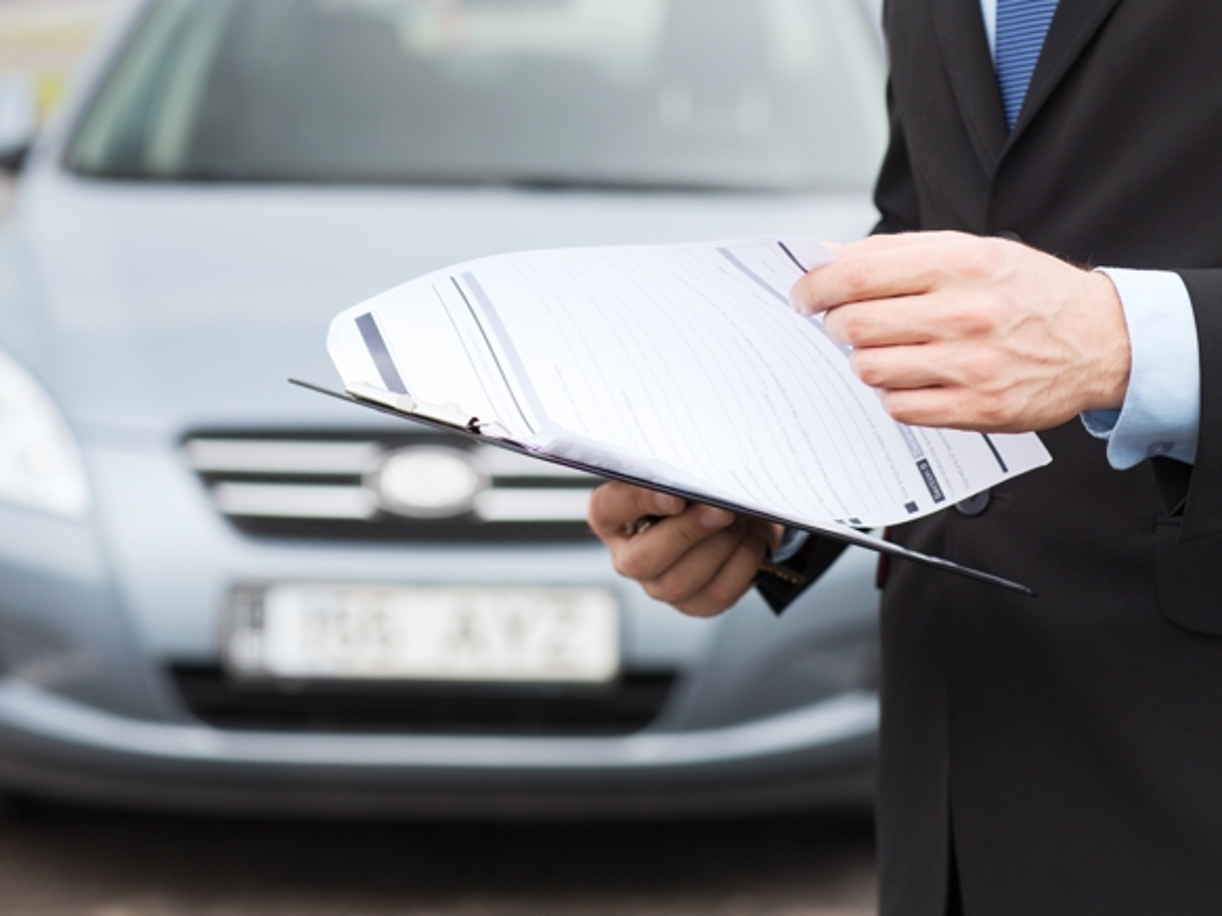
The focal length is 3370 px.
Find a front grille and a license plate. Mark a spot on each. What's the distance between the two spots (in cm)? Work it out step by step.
Front grille: pixel (422, 707), depth ≈ 441.9 cm
License plate: pixel (424, 631), depth ≈ 437.7 cm
Gap in the image plane ≈ 10.3 cm
Depth gap = 441.9 − 437.7 = 4.2 cm
Total distance = √(gap in the image plane² + depth gap²) = √(10.3² + 4.2²) = 11.1 cm
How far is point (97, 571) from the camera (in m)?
4.355
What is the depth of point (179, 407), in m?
4.446
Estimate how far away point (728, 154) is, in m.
5.429
